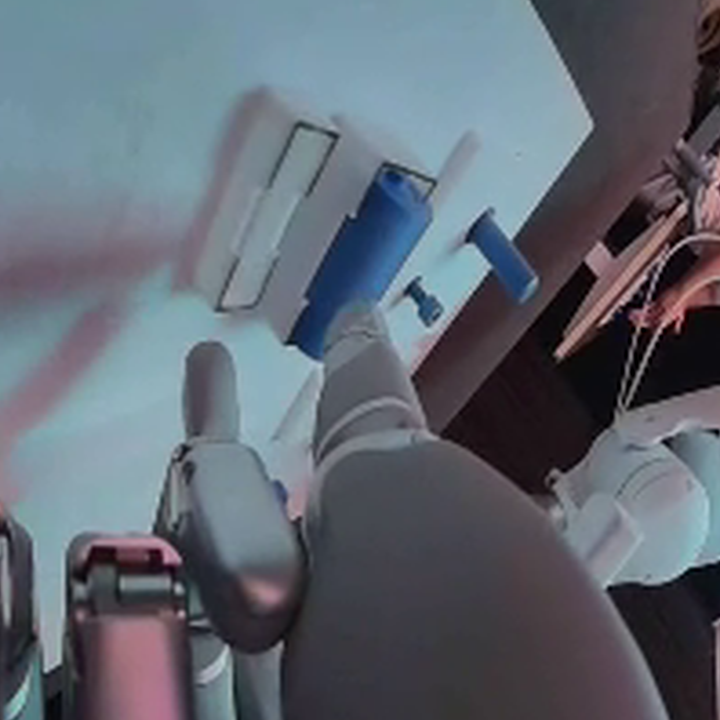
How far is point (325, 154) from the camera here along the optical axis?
0.14 m

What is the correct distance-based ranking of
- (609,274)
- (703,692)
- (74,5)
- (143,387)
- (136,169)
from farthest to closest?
(703,692) → (609,274) → (143,387) → (136,169) → (74,5)

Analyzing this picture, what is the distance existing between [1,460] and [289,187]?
11.1cm

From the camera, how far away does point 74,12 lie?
76 mm

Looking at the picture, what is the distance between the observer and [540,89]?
9.08 inches

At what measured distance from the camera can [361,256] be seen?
162mm

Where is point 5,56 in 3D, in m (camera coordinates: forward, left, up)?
(0.070, 0.061, 0.048)

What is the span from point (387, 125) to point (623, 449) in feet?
0.95

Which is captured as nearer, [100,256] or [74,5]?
[74,5]

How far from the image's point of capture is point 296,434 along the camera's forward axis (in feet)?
0.96

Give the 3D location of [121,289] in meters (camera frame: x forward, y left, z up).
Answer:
(0.128, 0.066, 0.018)

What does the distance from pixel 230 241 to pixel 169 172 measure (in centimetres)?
2.7

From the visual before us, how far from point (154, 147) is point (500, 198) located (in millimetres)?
218

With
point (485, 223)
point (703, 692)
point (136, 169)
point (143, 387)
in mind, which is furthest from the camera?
point (703, 692)

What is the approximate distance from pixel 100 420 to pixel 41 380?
3.4 cm

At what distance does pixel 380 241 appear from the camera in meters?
0.16

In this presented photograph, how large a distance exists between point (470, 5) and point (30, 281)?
15.2 cm

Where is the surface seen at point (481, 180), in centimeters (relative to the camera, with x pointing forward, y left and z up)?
(24.7, -6.2, 7.5)

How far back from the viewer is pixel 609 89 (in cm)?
30.2

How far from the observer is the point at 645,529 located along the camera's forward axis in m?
0.32

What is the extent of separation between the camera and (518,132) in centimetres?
24.4

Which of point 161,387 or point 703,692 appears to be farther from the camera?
point 703,692

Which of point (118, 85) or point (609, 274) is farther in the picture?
point (609, 274)
